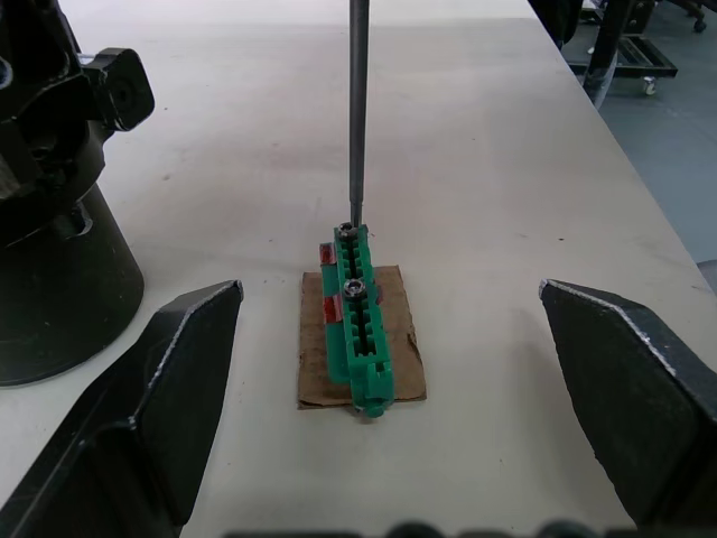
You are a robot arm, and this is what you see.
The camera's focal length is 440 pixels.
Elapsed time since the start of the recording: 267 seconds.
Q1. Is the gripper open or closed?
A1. It is open.

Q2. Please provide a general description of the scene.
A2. A narrow green component with two screws and red markings rests on a piece of brown cardboard on a pale tabletop. A thin dark rod extends down to its far end, and two black gripper fingers frame it from either side. A black cylindrical piece of equipment stands at the left, and a grey floor is visible beyond the table.

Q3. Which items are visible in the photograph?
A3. Green component with screws, brown cardboard, dark rod, black gripper fingers, black cylindrical equipment, pale table

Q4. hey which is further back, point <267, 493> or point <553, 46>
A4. point <553, 46>

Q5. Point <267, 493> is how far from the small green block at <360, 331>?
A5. around 36 millimeters

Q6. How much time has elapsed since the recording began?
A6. A total of 267 seconds has elapsed since the recording began.

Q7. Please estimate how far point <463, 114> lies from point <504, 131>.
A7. around 20 millimeters

